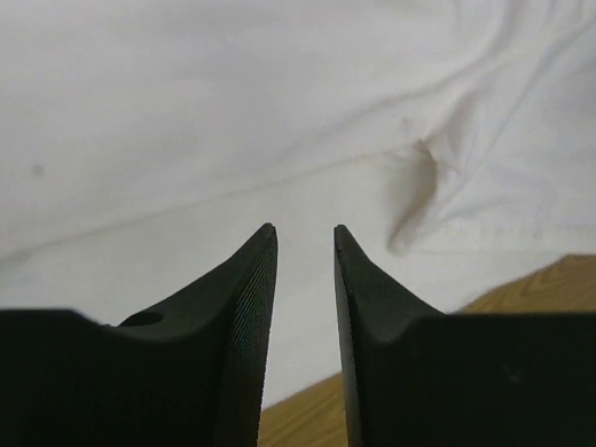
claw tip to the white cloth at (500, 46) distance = 192 mm
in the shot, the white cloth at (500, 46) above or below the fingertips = above
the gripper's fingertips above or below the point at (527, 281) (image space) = above
